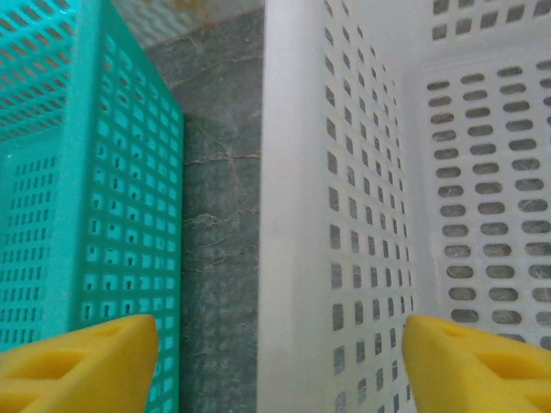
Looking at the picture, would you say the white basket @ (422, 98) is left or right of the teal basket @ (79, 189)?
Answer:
Right.
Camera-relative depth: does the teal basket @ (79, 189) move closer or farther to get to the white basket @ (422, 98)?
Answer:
Farther.
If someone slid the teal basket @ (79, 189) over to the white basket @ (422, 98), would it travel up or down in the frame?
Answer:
Up.
